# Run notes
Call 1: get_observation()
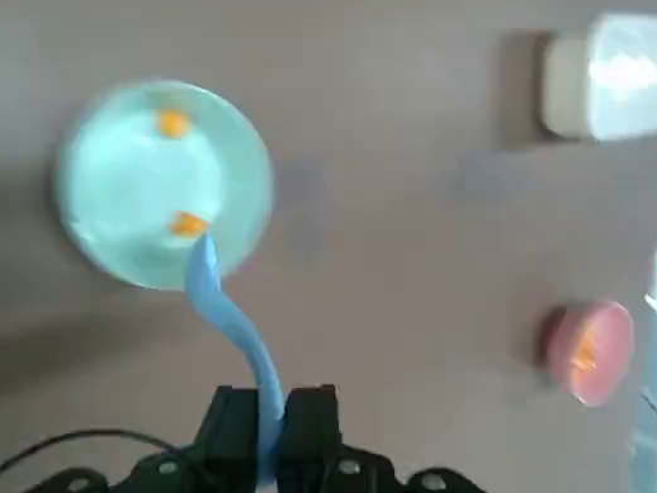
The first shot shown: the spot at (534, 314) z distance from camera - 63 centimetres
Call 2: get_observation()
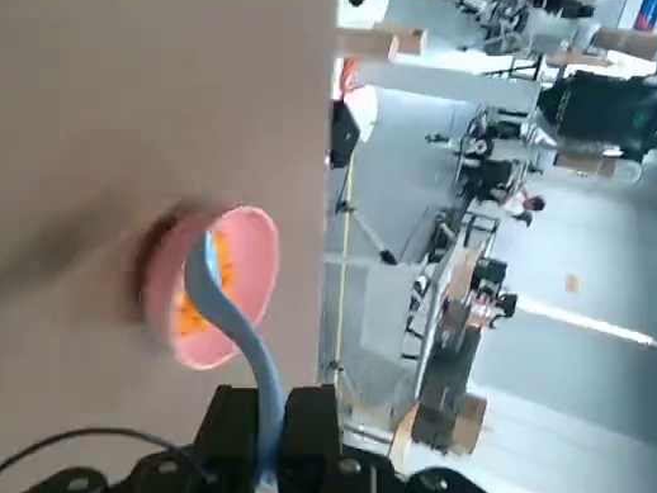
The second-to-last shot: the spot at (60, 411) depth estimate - 30 centimetres
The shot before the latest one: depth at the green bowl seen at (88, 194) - 28 centimetres
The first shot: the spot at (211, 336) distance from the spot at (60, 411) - 11 centimetres
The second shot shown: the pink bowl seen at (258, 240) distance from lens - 43 centimetres
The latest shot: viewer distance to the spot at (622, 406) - 527 centimetres
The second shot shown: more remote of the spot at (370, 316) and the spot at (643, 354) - the spot at (643, 354)
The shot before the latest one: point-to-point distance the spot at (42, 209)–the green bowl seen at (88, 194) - 3 centimetres
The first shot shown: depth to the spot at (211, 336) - 36 centimetres
